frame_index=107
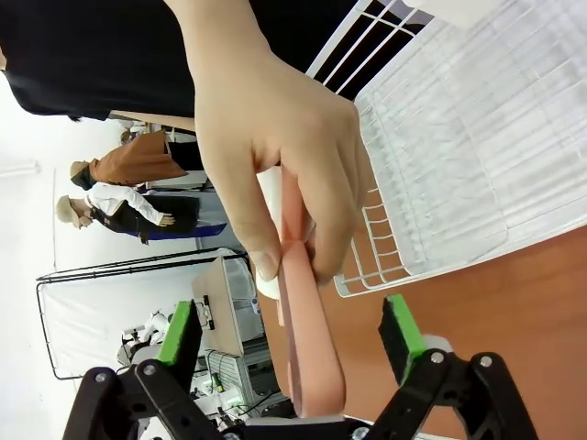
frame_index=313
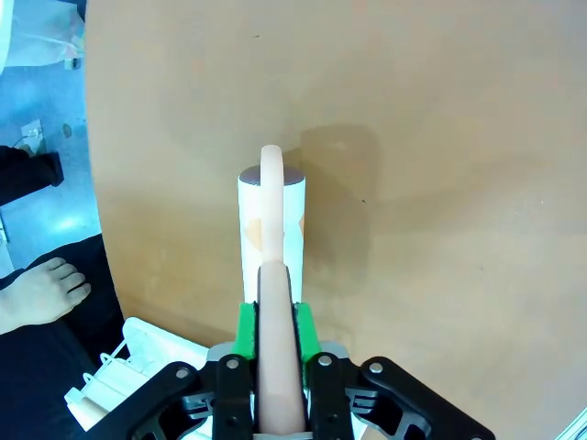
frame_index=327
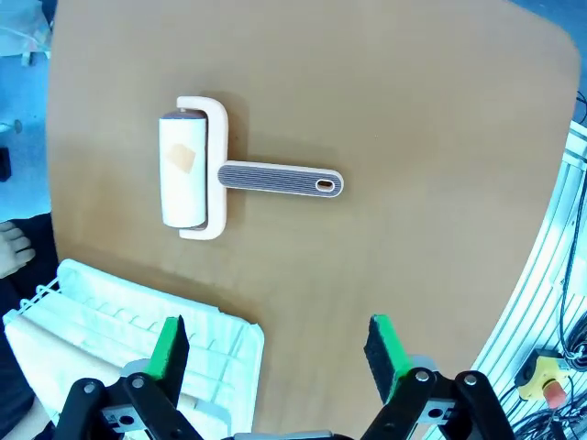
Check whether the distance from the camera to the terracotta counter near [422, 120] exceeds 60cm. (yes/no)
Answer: no
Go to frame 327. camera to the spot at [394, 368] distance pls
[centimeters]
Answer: roughly 12.3cm
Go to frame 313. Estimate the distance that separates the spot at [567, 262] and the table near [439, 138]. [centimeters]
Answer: roughly 14.6cm
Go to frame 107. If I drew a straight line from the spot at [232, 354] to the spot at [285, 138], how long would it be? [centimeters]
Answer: roughly 200.8cm
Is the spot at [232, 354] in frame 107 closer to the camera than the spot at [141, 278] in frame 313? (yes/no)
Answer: no
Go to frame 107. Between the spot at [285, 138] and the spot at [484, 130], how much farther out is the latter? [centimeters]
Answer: roughly 17.9cm
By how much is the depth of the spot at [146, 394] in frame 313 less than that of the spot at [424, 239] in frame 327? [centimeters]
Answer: 23.4cm
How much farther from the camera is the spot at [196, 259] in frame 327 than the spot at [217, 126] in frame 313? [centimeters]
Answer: 14.0cm
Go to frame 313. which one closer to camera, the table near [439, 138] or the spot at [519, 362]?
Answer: the table near [439, 138]
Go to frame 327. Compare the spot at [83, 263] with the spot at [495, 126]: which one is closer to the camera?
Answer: the spot at [495, 126]
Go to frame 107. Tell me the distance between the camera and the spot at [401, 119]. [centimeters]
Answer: roughly 47.5cm
